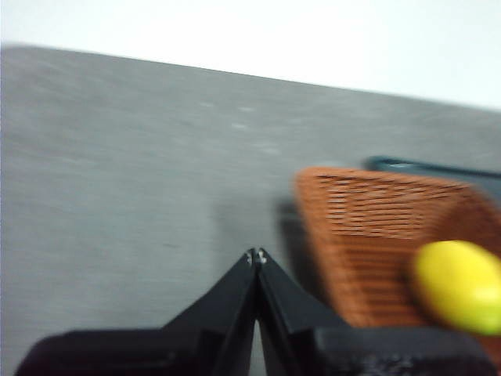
Query: depth from camera for the lemon at x=459, y=286
Answer in centimetres. Round it.
Result: 24
Query: depth from camera for the basket at x=376, y=234
Answer in centimetres. Round it.
Result: 34
Query: Which direction, up or down in its own view, must the hand go to point right at the lemon at x=459, y=286?
Result: down
Query: side-to-side offset of the basket at x=376, y=234 from fingertips
Answer in centimetres. Round it. Positive means right.
Result: 11
Query: Should the end effector go left or right so it's aligned with the lemon at x=459, y=286?
Result: right
